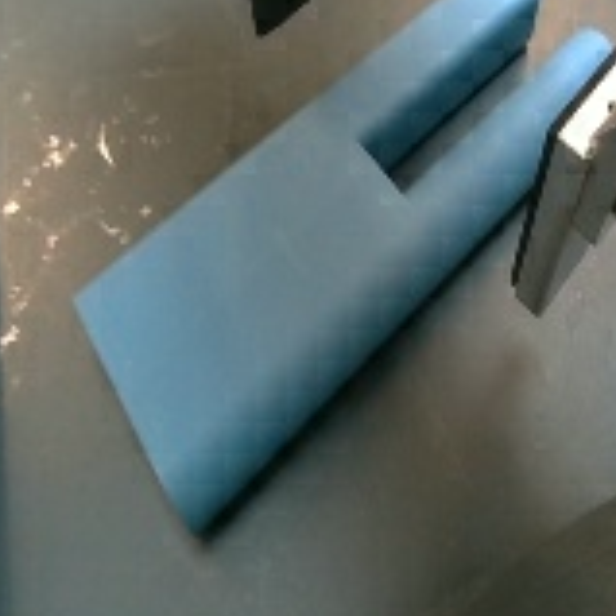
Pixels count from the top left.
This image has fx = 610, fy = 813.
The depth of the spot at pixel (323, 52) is 0.200 metres.
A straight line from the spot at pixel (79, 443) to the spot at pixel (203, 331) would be 0.041 metres long.
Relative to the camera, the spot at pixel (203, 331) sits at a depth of 0.142 metres.
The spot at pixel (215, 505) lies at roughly 0.136 metres from the camera.
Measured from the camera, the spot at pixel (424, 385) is 0.153 metres away.
